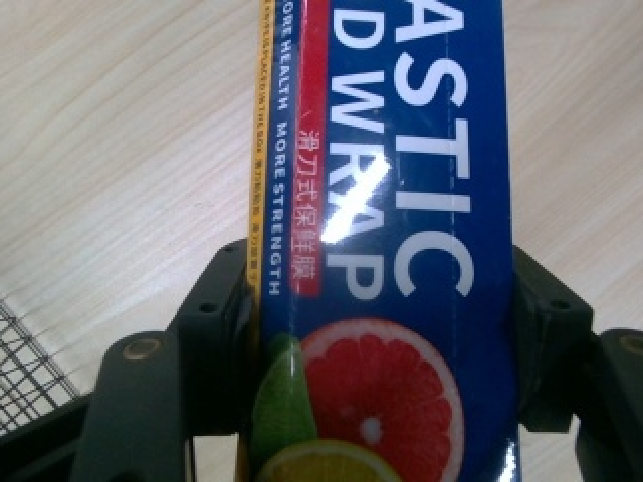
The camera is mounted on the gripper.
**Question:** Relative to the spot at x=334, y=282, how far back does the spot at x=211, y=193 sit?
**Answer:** About 6.1 inches

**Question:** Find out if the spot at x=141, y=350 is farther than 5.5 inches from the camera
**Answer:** No

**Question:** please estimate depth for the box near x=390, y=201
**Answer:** About 3.2 inches

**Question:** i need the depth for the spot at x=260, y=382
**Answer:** About 3.0 inches

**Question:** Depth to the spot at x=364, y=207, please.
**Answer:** About 3.2 inches

